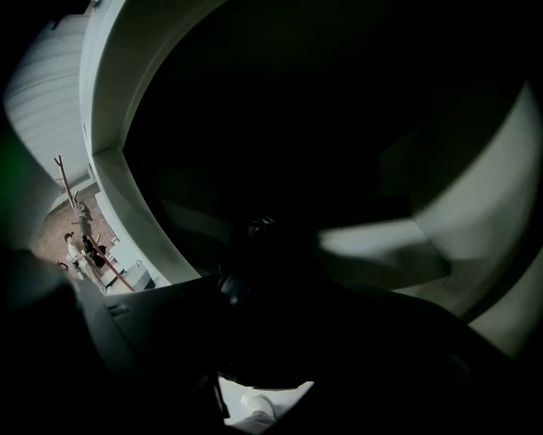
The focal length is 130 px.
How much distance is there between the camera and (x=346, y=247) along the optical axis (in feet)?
0.49

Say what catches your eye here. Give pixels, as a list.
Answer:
- dark umbrella (255,256)

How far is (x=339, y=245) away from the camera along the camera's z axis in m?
0.16

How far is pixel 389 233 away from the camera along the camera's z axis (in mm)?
132

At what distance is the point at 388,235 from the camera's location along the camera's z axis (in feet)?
0.43

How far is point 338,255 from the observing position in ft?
0.49

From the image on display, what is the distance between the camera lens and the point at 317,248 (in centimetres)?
17.0

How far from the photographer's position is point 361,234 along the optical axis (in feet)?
0.50
